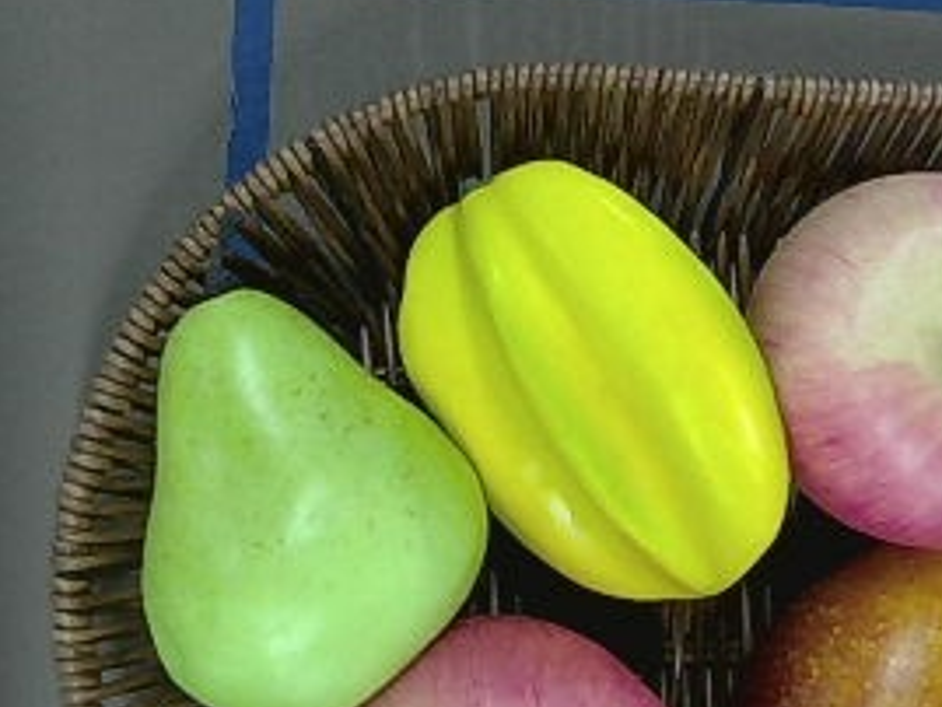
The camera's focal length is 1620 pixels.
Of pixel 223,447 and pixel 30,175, pixel 223,447 is higher.
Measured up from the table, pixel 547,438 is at 6 centimeters.
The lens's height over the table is 40 centimeters.
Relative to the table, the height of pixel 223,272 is 3 centimeters.
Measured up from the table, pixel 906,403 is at 8 centimeters.
